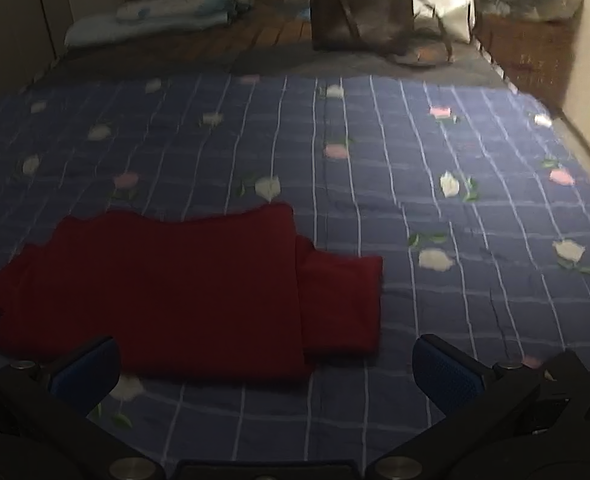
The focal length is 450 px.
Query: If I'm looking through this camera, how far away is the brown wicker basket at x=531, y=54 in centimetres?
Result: about 177.5 centimetres
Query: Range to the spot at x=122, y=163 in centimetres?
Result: about 82.0 centimetres
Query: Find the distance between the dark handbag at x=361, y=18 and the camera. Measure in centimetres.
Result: about 119.5 centimetres
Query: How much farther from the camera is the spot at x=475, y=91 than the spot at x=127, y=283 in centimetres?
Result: about 41.1 centimetres
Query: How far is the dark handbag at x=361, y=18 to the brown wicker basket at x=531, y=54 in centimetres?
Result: about 110.3 centimetres
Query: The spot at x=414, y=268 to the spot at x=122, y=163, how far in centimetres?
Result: about 57.1 centimetres
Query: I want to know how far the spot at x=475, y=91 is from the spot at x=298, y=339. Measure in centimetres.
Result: about 79.5 centimetres
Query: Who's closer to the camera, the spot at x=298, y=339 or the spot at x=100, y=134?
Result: the spot at x=298, y=339
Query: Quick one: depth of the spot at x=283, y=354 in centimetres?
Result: about 48.9 centimetres
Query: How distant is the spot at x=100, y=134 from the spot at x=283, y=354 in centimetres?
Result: about 67.6 centimetres
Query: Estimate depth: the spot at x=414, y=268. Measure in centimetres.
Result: about 60.8 centimetres
